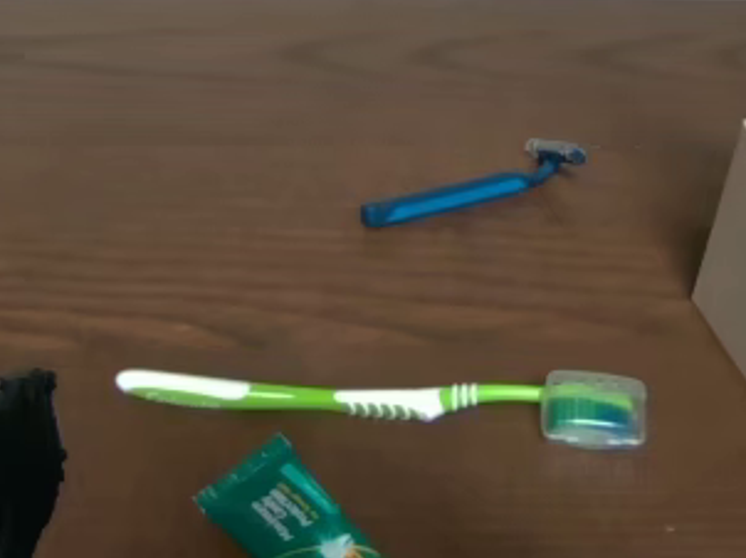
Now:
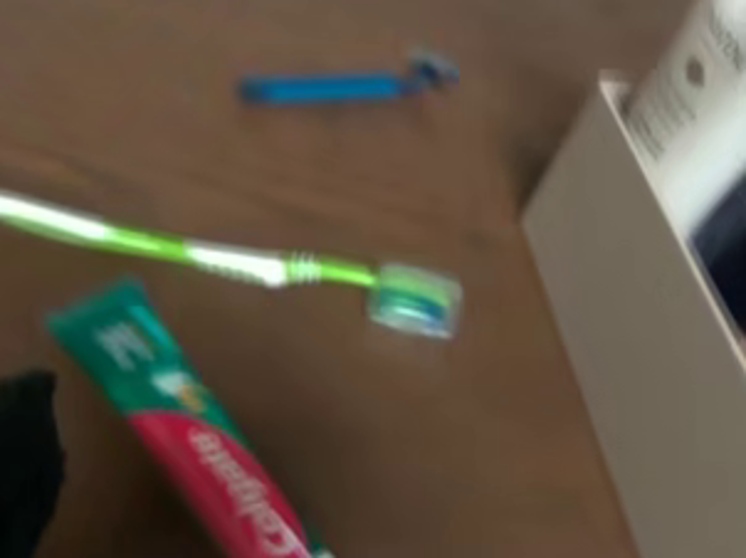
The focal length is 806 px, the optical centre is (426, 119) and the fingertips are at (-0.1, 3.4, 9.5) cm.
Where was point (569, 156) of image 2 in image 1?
[727, 206]
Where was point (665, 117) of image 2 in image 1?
out of view
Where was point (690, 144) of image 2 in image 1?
out of view
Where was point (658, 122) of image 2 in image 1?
out of view
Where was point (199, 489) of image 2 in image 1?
out of view
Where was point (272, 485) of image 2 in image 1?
out of view
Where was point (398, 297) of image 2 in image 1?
[573, 407]
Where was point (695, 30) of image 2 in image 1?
out of view
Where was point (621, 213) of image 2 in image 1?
out of view
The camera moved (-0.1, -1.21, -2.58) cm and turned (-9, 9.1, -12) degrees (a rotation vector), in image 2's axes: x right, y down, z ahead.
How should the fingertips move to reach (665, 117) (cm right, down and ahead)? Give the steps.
Same point in image 1: out of view, so can't triangulate
Depth by eye ≈ 30.0 cm
Right of the camera = (x - centre x) · depth / focal length = (665 - 426) · 30.0 / 806 = 8.9 cm
Down from the camera = (y - centre y) · depth / focal length = (117 - 119) · 30.0 / 806 = -0.1 cm
Offset = (right, down, depth) - fingertips = (8.9, -0.1, 30.0) - (-0.1, 3.4, 9.5) = (9.0, -3.5, 20.5) cm
If I closed now, would that point be between the fingertips? no
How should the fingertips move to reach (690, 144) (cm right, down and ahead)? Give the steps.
Same point in image 1: out of view, so can't triangulate
Depth by eye ≈ 29.2 cm
Right of the camera = (x - centre x) · depth / focal length = (690 - 426) · 29.2 / 806 = 9.6 cm
Down from the camera = (y - centre y) · depth / focal length = (144 - 119) · 29.2 / 806 = 0.9 cm
Offset = (right, down, depth) - fingertips = (9.6, 0.9, 29.2) - (-0.1, 3.4, 9.5) = (9.7, -2.5, 19.7) cm
If I closed now, would that point be between the fingertips? no
